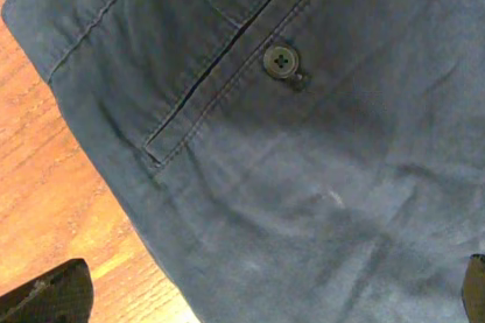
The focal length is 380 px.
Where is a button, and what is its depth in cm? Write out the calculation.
Pixel: (281, 56)
Opposite edges: (264, 62), (299, 62)
Size in pixels = 299 - 264 = 35 px
Real size ≈ 1.5 cm
Distance = focal length × real size / size in pixels = 380 × 1.5 / 35 = 16.3 cm
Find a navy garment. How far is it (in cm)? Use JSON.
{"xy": [315, 194], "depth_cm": 16.7}
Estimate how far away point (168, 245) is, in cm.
17.8
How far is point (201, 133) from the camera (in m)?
0.170
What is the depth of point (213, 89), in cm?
16.8
